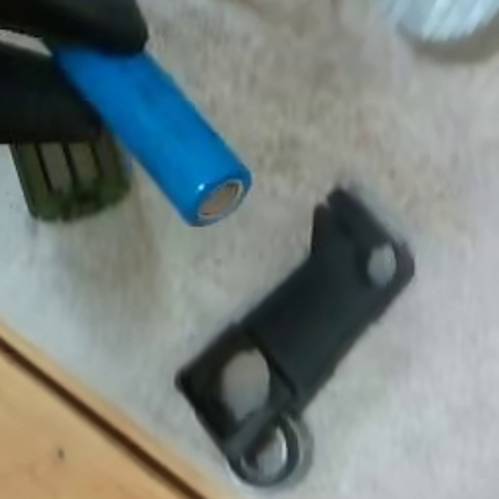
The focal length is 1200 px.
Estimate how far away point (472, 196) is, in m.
0.40
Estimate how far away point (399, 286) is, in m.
0.40
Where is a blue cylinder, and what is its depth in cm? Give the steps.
Location: (142, 105)
Endpoints: (97, 52), (231, 212)
Apparent size = √((231 - 97)² + (212 - 52)²) = 209 px
True size ≈ 4.8 cm
Distance from the camera = focal length · true size / apparent size = 1200 · 4.8 / 209 = 27.6 cm
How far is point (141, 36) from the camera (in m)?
0.28
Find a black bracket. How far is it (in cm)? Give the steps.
Location: (318, 312)
Endpoints: (219, 446), (392, 238)
Apparent size = √((392 - 219)² + (446 - 238)²) = 271 px
True size ≈ 9.3 cm
Distance from the camera = focal length · true size / apparent size = 1200 · 9.3 / 271 = 41.2 cm
